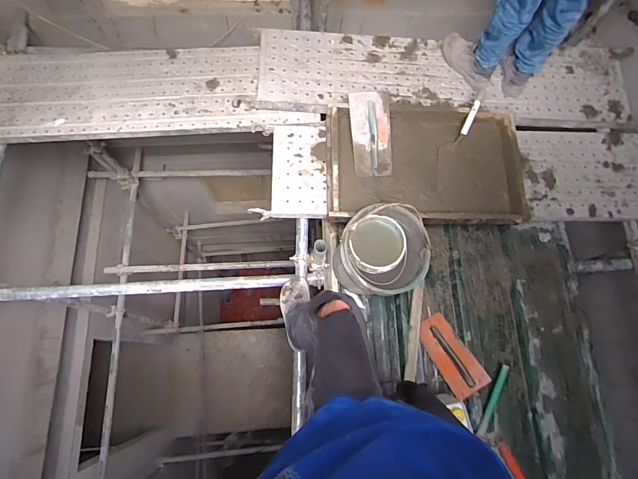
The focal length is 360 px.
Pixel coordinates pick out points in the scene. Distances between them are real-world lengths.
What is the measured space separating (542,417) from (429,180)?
3.481 ft

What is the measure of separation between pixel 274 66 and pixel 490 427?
175.2 centimetres

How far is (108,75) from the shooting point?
1626 millimetres

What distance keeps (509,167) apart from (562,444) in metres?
1.128

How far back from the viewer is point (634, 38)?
2056 millimetres

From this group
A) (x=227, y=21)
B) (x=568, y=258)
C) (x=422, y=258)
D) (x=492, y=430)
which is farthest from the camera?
(x=227, y=21)

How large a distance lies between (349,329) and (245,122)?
3.659 ft

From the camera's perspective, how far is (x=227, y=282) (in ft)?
5.076

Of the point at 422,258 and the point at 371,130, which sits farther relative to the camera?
the point at 371,130

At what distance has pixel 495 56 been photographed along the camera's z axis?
1.503 m

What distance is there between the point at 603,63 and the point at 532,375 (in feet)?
5.159

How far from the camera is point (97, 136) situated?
5.140 feet

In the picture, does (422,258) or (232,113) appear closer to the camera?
(422,258)

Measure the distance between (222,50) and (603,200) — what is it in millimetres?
1889

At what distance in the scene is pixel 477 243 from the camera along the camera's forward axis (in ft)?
5.416

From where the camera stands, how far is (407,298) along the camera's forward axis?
5.059ft

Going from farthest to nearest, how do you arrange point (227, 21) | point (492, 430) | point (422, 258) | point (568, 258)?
1. point (227, 21)
2. point (568, 258)
3. point (492, 430)
4. point (422, 258)

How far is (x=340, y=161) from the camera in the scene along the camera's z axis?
4.964 feet

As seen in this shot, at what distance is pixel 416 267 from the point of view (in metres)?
1.320

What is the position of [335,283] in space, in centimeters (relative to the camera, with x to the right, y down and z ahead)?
(7.0, 18.5, 152.2)

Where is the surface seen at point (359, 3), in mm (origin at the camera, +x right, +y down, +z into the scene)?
(234, -1347, 2073)

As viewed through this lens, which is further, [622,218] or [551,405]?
[622,218]

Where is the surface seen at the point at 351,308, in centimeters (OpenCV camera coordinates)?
(8.2, 17.4, 91.1)
